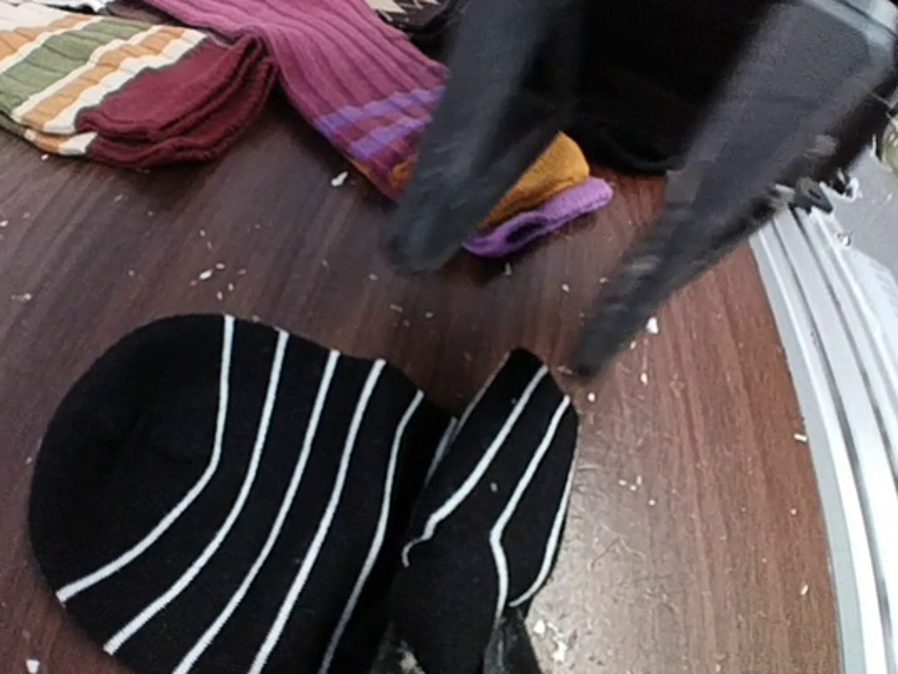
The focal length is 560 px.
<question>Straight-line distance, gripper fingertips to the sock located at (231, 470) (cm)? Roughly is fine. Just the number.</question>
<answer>5</answer>
